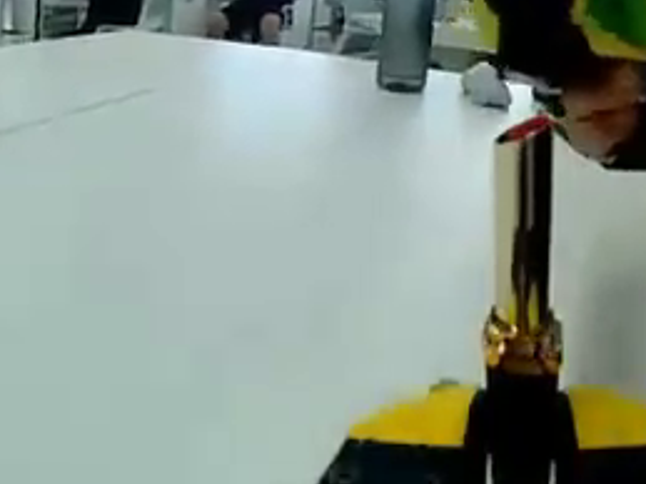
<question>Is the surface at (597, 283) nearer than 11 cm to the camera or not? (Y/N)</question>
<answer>N.</answer>
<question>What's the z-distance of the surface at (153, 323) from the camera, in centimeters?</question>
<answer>23.3 cm or so.</answer>
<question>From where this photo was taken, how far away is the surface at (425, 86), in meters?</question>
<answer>About 0.725 m.</answer>
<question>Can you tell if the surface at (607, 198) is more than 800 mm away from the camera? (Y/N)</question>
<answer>N.</answer>
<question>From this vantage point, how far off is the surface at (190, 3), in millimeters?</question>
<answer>Roughly 3982 mm.</answer>
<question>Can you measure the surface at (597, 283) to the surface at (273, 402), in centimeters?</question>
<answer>~18.4 cm</answer>
